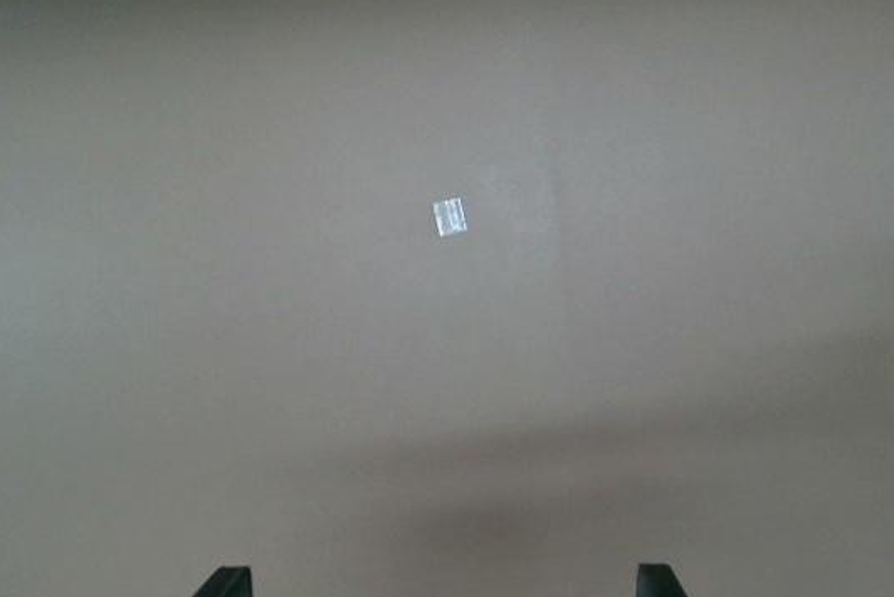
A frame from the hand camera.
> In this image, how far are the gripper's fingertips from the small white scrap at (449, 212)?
roughly 434 mm
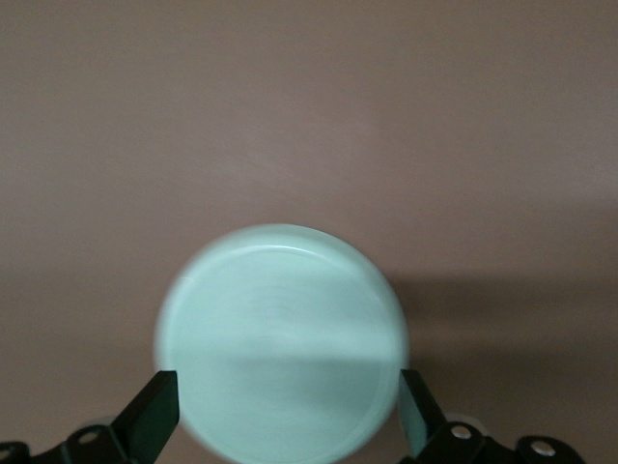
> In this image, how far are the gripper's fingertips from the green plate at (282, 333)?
roughly 87 mm
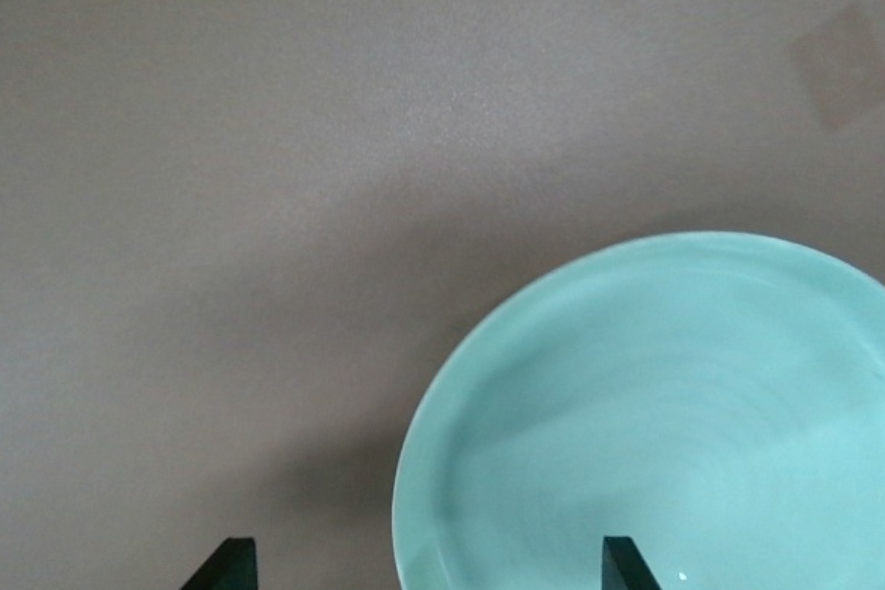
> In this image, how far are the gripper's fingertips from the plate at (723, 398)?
roughly 104 mm
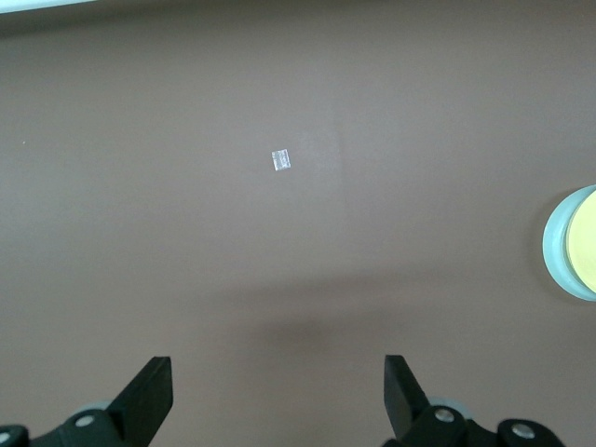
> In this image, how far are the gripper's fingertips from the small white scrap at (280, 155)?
roughly 436 mm
